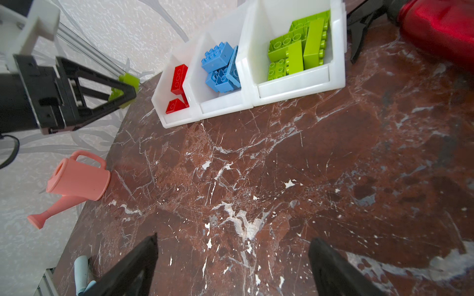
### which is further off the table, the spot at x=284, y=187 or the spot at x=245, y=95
The spot at x=245, y=95.

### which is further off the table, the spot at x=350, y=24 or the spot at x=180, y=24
The spot at x=180, y=24.

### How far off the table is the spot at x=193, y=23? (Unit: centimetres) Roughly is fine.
About 5cm.

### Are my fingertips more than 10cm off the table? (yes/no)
Yes.

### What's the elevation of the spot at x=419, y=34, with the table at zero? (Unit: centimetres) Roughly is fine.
About 3cm.

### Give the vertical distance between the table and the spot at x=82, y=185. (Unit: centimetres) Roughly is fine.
About 6cm.

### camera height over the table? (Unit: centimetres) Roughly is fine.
About 21cm.

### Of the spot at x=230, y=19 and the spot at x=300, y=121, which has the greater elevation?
The spot at x=230, y=19.

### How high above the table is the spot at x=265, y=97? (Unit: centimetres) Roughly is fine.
About 4cm.

